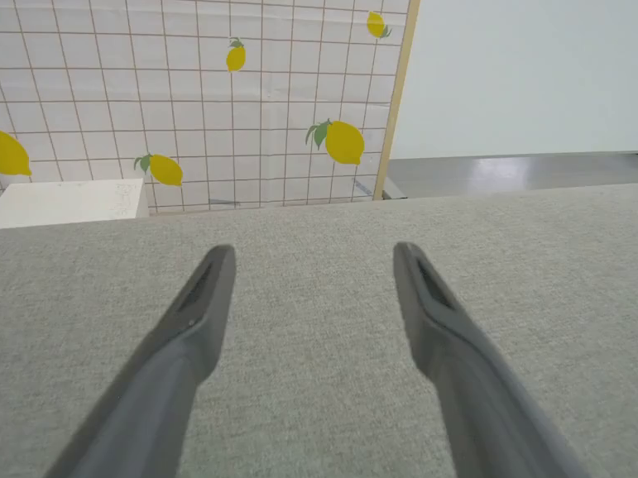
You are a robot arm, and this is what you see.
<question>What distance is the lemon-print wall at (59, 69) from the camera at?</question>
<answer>57.6 cm</answer>
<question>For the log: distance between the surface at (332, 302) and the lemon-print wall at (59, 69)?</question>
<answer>62.7 cm</answer>
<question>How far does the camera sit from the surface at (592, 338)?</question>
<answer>18.4 cm</answer>
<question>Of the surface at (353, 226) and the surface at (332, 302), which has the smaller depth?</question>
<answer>the surface at (332, 302)</answer>
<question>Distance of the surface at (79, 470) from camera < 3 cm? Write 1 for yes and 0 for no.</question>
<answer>0</answer>
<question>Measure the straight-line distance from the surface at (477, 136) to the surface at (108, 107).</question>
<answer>88.3 cm</answer>
